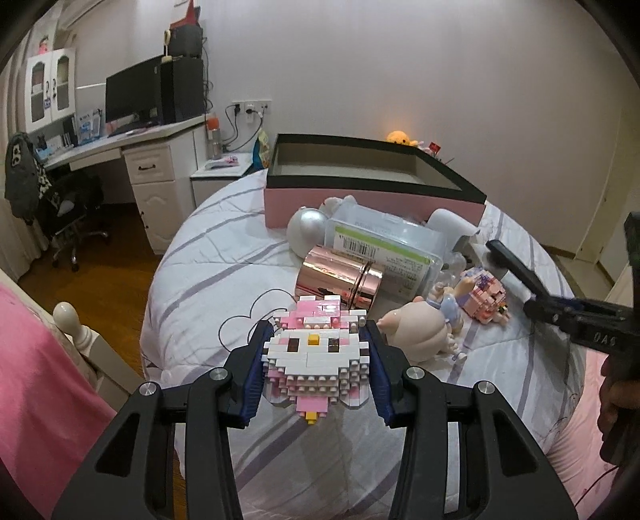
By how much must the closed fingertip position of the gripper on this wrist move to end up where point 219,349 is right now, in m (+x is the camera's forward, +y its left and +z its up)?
(0.014, 0.061, -0.021)

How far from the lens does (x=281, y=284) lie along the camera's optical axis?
7.60 inches

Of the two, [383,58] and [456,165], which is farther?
[456,165]

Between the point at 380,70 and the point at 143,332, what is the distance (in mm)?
1552

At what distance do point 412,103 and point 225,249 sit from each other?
1.491 m

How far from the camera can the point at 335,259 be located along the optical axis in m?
0.161

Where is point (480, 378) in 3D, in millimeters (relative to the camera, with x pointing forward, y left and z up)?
(131, -118, -82)

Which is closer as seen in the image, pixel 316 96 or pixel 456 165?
pixel 316 96

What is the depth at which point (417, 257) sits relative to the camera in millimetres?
154

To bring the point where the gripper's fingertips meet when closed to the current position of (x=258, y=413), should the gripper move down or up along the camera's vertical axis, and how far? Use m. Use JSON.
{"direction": "down", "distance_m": 0.048}

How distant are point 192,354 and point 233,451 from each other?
0.224 feet

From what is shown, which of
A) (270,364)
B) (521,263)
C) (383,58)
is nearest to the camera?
(270,364)

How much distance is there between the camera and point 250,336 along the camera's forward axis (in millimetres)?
154

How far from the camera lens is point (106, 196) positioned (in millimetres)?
1569

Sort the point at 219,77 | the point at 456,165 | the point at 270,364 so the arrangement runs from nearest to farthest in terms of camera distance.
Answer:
1. the point at 270,364
2. the point at 219,77
3. the point at 456,165

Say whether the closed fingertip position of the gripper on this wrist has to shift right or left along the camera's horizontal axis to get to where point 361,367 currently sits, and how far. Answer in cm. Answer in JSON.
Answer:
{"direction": "right", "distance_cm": 1.8}

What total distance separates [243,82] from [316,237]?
1448 mm

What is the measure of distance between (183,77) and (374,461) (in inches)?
58.74

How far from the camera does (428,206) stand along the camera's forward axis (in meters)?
0.259

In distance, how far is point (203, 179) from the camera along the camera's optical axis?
113.9 centimetres

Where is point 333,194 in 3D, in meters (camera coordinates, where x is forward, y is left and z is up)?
(0.242, -0.020, 0.069)

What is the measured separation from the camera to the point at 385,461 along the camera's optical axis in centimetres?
9.5

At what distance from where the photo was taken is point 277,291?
18.7 centimetres

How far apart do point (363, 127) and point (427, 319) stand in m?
1.447

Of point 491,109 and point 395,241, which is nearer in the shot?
point 395,241

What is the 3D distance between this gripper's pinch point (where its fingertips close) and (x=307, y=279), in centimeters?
3.7

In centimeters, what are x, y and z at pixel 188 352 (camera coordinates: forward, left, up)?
(14.1, 8.3, -5.9)
